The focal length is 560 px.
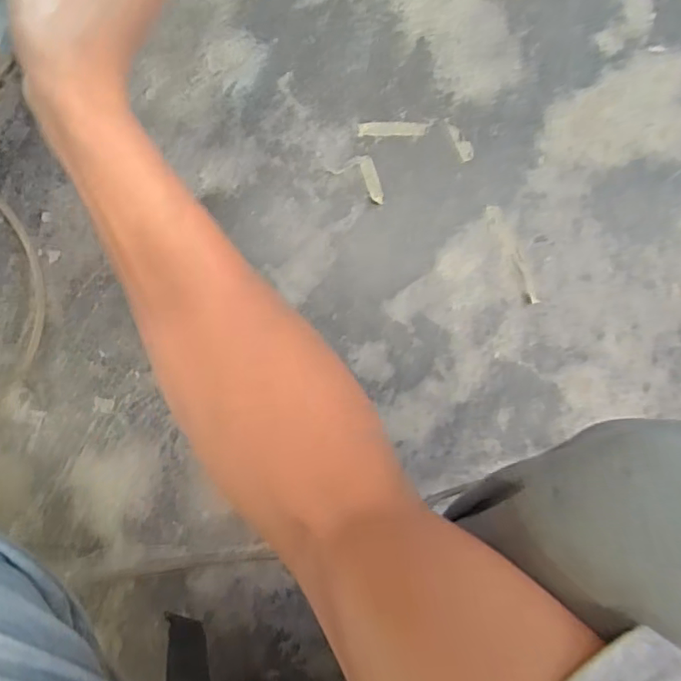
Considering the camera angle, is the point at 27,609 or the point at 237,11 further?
the point at 237,11

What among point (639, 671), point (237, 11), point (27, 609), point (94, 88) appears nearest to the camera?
point (639, 671)

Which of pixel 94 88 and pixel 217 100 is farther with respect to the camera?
pixel 217 100

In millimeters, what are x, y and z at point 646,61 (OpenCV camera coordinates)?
(305, -290, 619)

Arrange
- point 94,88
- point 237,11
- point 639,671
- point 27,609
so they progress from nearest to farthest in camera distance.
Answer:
point 639,671
point 94,88
point 27,609
point 237,11

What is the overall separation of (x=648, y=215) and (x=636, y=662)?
530 mm

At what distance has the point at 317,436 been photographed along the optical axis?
27.7 cm

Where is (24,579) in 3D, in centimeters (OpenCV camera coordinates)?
(-24.1, 18.0, 40.4)

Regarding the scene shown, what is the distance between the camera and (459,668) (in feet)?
0.74

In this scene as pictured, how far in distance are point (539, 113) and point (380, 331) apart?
10.99 inches

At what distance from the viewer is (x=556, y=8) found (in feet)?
1.97

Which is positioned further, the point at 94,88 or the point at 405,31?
the point at 405,31

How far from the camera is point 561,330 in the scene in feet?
2.09

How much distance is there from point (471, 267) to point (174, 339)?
1.383ft

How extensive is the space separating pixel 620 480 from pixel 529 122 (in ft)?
1.55

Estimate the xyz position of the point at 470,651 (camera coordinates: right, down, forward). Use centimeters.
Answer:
(4.4, 11.1, 22.5)

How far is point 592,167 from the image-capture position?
2.027 ft

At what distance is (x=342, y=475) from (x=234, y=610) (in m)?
0.45

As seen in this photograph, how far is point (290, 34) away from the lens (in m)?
0.58

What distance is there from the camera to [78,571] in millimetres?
607

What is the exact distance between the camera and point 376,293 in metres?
0.61

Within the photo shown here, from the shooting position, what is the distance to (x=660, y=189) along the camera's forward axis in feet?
2.08

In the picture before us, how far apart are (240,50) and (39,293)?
1.136 feet
